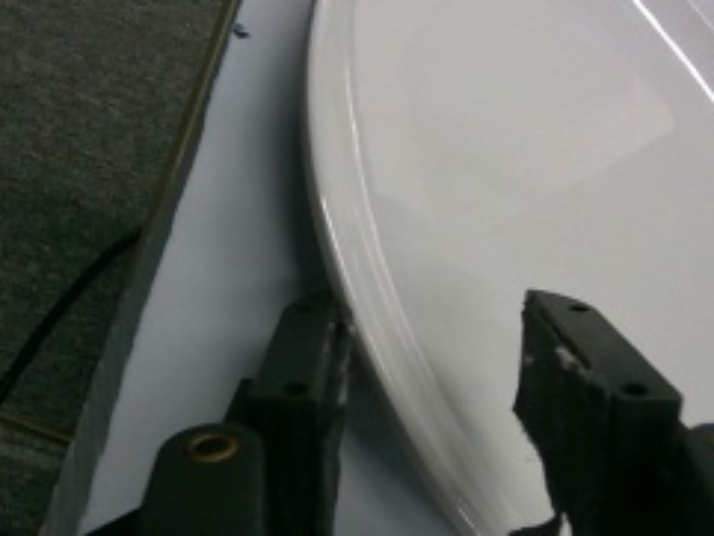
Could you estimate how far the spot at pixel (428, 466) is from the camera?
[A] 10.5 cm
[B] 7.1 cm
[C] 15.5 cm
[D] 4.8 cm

A

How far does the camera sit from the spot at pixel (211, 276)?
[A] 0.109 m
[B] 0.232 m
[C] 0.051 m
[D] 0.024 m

A

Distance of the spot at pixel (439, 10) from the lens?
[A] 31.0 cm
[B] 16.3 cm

B

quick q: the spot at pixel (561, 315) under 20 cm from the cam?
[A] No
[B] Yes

B

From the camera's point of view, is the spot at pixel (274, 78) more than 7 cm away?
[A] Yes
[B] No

A

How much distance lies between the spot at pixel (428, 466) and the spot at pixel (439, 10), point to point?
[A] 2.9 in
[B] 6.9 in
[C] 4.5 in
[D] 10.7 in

C

